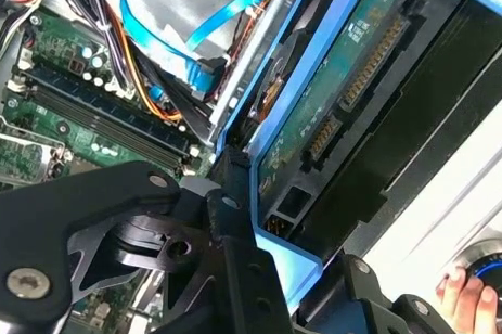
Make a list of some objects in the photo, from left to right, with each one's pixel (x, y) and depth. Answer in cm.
black RAM slot: [46, 98]; 33.7 cm
black RAM slot: [100, 107]; 32.4 cm

